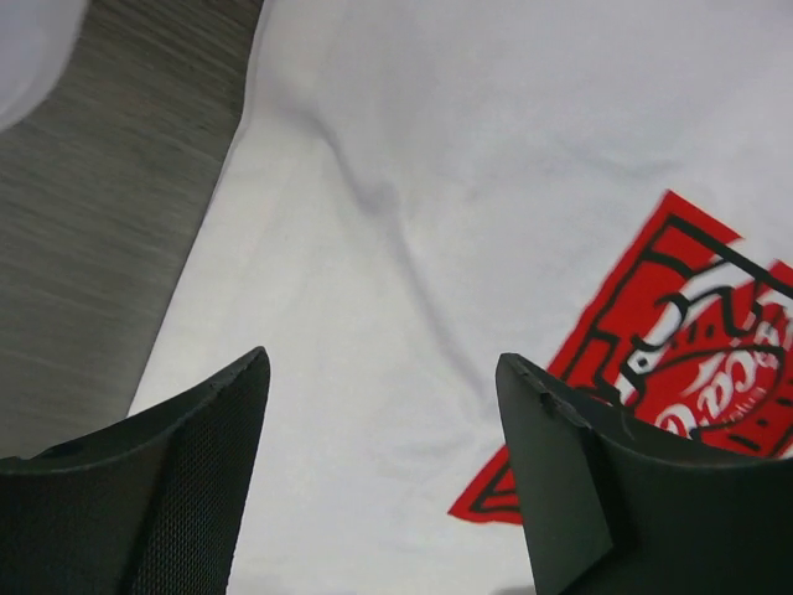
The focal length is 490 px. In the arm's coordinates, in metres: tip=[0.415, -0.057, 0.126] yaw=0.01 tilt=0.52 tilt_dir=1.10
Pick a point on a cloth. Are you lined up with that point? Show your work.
Cloth: at (447, 166)
Going straight down, the gripper lands at: (333, 250)
Gap right in the image ≈ 0.058 m
Gap up in the image ≈ 0.040 m
Image right, in the arm's axes = (cos(yaw), sin(yaw)) = (cos(0.01), sin(0.01)) = (1.000, 0.010)
Image up, in the arm's axes = (-sin(yaw), cos(yaw)) = (-0.010, 1.000)
Move = gap right · image right + gap up · image up = 0.058 · (1.000, 0.010) + 0.040 · (-0.010, 1.000) = (0.058, 0.041) m
New position = tip + move = (0.415, -0.057) + (0.058, 0.041) = (0.473, -0.016) m
Length of the move = √(0.058² + 0.041²) = 0.071 m
Lined up (within 0.02 m)? 0.071 ≥ 0.02, so no
